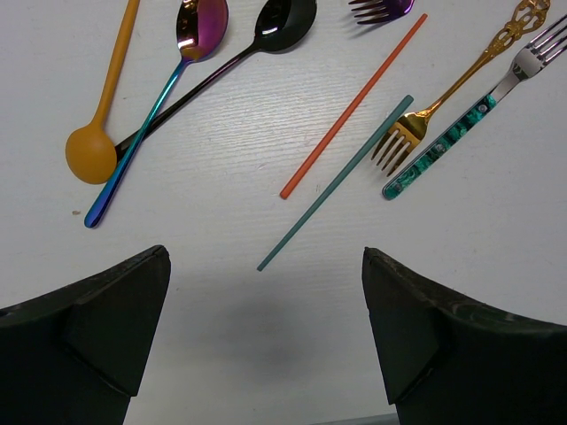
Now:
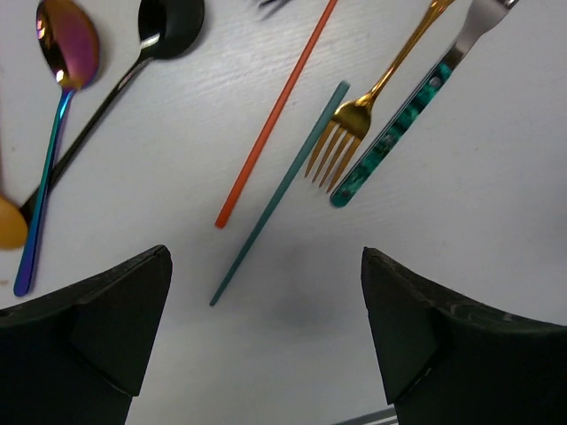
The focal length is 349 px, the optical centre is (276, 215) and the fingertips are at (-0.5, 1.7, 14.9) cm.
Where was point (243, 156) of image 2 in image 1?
[317, 139]
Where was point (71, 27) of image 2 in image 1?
[211, 6]
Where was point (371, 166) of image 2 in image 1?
[422, 166]
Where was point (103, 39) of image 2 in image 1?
[230, 22]
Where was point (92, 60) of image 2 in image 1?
[216, 38]
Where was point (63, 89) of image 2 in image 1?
[182, 57]
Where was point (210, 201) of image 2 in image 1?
[280, 173]
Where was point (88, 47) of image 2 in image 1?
[217, 26]
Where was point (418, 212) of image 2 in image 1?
[456, 217]
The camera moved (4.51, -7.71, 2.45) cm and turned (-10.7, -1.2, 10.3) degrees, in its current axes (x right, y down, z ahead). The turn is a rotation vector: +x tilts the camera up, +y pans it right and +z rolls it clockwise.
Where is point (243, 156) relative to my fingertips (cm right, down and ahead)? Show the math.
Same point in image 1: (317, 139)
Lens distortion: small
Corrected for the turn = (317, 139) rotated by (10.7, 1.2, -10.3) degrees = (306, 60)
Parallax in y = 60 − 156 = -96 px
Pixels from centre = 60 − 215 = -155 px
Depth = (focal length × move down − pixels from centre × move ahead) ÷ parallax = (349 × (-7.71) − (-155) × 2.45) ÷ (-96) = (-2690.79 − (-379.75)) ÷ (-96) = -2311.04 ÷ (-96) = 24.1 cm
Right of the camera = (x − centre x) × depth ÷ focal length = (243 − 276) × 24.1 ÷ 349 = -2.3 cm
Down from the camera = (y − centre y) × depth ÷ focal length = (156 − 215) × 24.1 ÷ 349 = -4.1 cm
From the fingertips = (right, down, depth) − fingertips = (-2.3, -4.1, 24.1) − (-0.5, 1.7, 14.9) = (-1.8, -5.8, 9.2) cm
Is that point where the fingertips would close? no
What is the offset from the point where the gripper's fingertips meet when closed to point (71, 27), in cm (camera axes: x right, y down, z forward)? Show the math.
Same point in image 1: (211, 6)
Lens distortion: small
Corrected for the turn = (211, 6) rotated by (10.7, 1.2, -10.3) degrees = (162, -76)
Parallax in y = -76 − 27 = -103 px
Pixels from centre = -76 − 215 = -291 px
Depth = (focal length × move down − pixels from centre × move ahead) ÷ parallax = (349 × (-7.71) − (-291) × 2.45) ÷ (-103) = (-2690.79 − (-712.95)) ÷ (-103) = -1977.84 ÷ (-103) = 19.2 cm
Right of the camera ≈ -11.5 cm
Down from the camera ≈ -10.5 cm
From the fingertips = (right, down, depth) − fingertips = (-11.5, -10.5, 19.2) − (-0.5, 1.7, 14.9) = (-11.0, -12.2, 4.3) cm
Is that point where the fingertips would close? no
